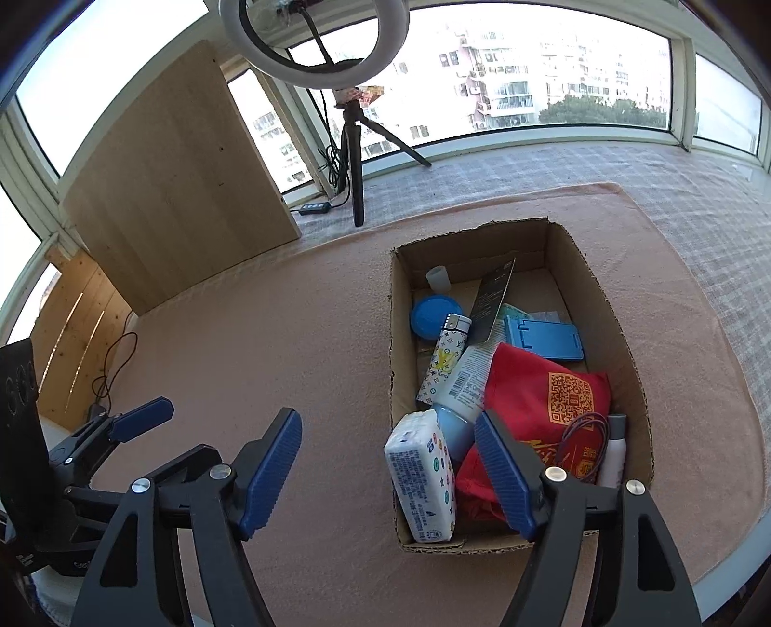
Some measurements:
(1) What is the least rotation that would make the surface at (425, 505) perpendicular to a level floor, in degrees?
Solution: 53°
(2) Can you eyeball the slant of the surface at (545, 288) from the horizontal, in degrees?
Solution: 5°
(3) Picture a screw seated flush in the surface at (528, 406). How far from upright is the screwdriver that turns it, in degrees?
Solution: 18°
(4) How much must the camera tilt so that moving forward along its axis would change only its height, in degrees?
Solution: 41°
